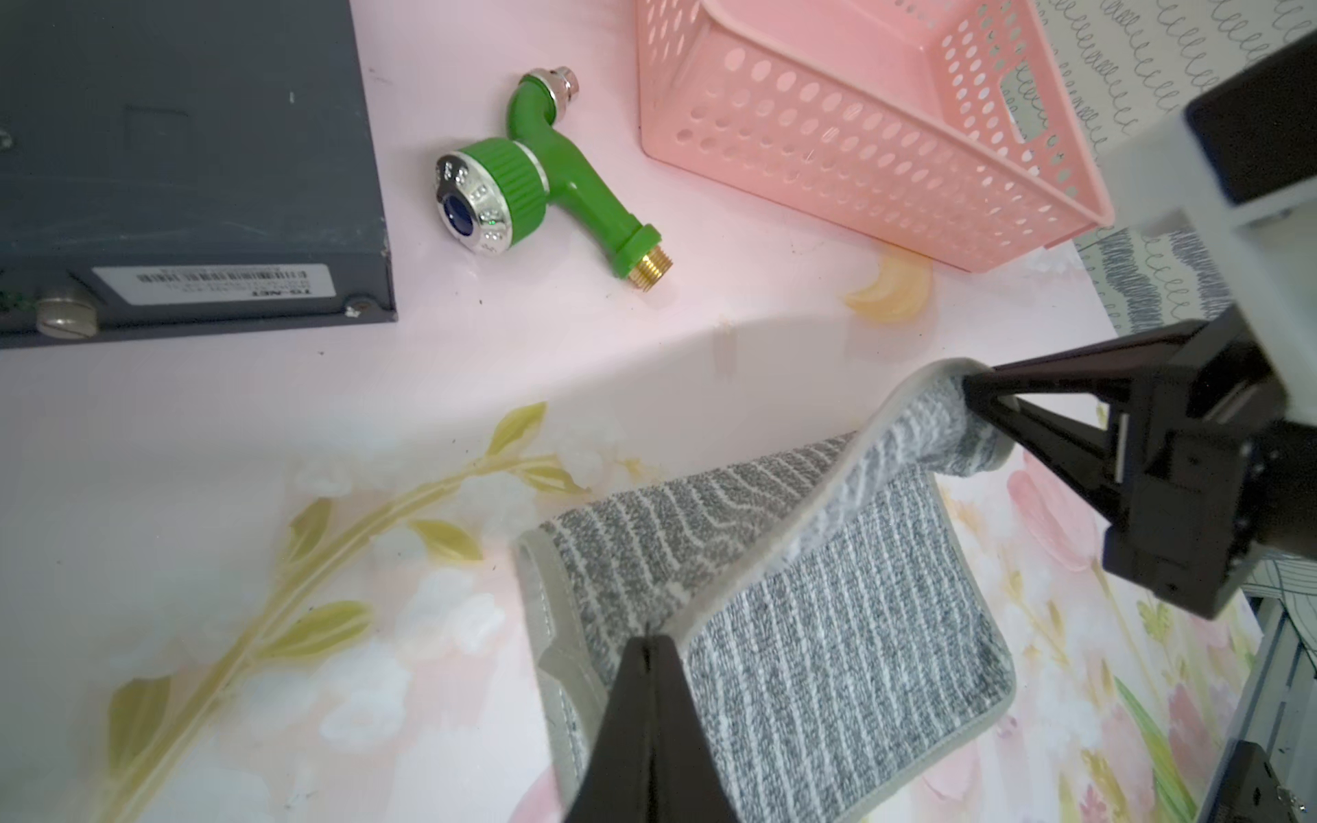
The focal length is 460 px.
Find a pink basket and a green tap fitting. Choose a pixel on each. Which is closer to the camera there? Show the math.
Pink basket: at (839, 107), depth ≈ 22.7 cm
Green tap fitting: at (528, 169), depth ≈ 18.3 cm
Compare the depths: 18.3 < 22.7
Closer to the camera: green tap fitting
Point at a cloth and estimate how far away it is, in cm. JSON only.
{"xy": [789, 624], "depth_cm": 21.1}
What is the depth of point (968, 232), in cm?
32.5
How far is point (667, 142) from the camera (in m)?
0.25
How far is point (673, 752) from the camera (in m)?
0.07
